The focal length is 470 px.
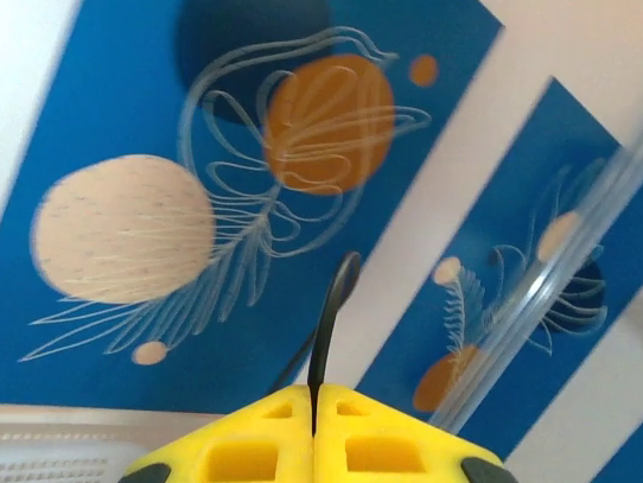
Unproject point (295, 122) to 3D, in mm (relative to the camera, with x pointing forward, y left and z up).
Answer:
(490, 27, 125)

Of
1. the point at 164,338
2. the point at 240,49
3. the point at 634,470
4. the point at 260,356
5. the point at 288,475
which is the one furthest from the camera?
the point at 634,470

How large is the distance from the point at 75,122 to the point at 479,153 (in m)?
0.495

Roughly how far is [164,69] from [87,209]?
0.148 meters

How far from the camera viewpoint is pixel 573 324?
812 mm

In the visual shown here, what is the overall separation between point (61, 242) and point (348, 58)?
0.338m

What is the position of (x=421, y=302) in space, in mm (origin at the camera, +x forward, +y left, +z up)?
(733, -156, -94)

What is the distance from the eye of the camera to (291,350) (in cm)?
65.5

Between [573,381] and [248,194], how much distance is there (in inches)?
25.40

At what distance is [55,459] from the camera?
492 millimetres

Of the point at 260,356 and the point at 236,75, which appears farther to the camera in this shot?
the point at 260,356

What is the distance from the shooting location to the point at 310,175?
52.9 centimetres

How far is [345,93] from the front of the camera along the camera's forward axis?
0.501 metres

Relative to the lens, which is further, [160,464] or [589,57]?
[589,57]

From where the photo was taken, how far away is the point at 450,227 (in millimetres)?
683

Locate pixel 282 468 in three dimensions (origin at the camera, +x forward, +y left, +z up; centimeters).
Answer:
(6.5, 0.5, -3.1)

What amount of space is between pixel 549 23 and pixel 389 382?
1.912 feet

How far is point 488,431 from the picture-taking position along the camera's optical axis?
0.874 metres

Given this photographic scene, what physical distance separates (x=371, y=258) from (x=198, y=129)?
297 mm

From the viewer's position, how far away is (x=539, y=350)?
84.5 centimetres

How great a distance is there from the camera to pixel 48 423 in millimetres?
519

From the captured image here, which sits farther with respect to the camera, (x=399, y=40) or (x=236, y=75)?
(x=399, y=40)

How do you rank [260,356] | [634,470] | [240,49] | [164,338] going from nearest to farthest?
[240,49]
[164,338]
[260,356]
[634,470]
